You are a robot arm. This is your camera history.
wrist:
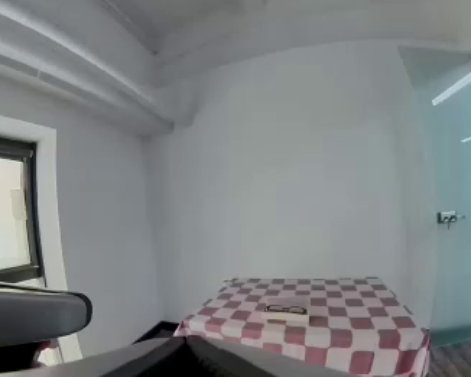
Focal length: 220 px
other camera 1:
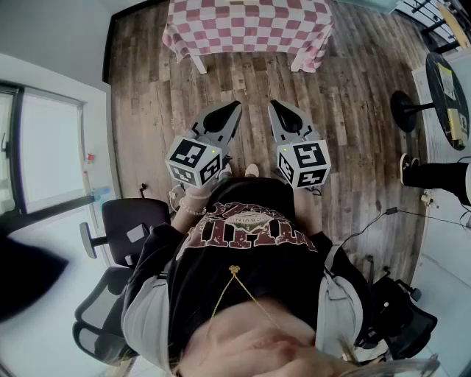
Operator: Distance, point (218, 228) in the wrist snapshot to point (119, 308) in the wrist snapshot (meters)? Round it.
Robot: 1.1m
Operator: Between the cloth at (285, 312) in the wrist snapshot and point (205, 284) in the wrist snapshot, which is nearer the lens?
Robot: The cloth at (285, 312) in the wrist snapshot
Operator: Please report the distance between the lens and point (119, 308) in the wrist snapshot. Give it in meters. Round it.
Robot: 1.4m
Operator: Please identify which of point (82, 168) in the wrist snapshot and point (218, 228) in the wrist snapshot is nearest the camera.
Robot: Point (82, 168) in the wrist snapshot
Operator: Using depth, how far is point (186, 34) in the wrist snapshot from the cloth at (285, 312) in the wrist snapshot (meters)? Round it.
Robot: 2.8m
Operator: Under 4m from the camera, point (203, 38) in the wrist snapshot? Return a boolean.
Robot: True
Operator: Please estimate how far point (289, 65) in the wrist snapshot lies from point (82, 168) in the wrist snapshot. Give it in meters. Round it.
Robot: 1.9m
